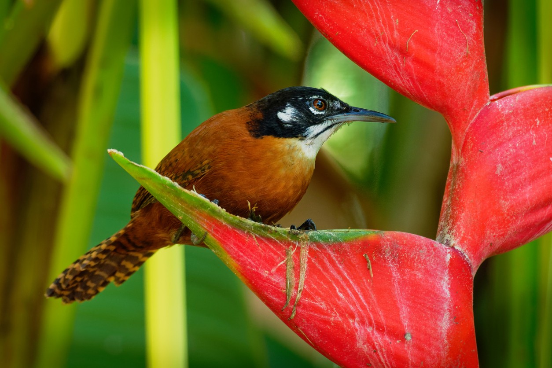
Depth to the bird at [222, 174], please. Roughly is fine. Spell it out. thirty centimetres
